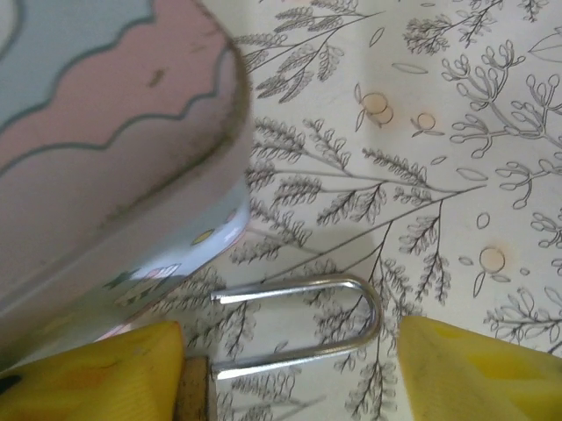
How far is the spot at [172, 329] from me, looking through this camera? 8.5cm.
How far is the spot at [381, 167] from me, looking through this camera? 12.3cm.
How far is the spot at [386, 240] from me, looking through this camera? 11.7cm.
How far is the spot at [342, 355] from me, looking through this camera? 10.7cm.
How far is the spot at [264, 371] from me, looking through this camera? 10.5cm.
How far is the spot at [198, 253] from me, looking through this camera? 9.2cm.
